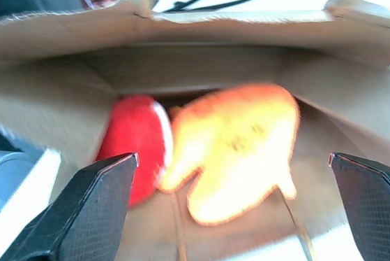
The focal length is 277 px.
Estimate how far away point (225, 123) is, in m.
0.181
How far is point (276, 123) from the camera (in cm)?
17.6
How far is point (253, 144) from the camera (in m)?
0.173
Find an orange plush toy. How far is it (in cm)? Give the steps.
Pixel: (234, 150)
Edges: (225, 221), (232, 89)
Size in pixels = sqrt((232 - 225)^2 + (221 - 89)^2) = 132 px
Real size ≈ 9.0 cm
Depth = focal length * real size / size in pixels = 277 * 9.0 / 132 = 18.9 cm
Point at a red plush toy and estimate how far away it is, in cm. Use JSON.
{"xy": [137, 143], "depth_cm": 17.2}
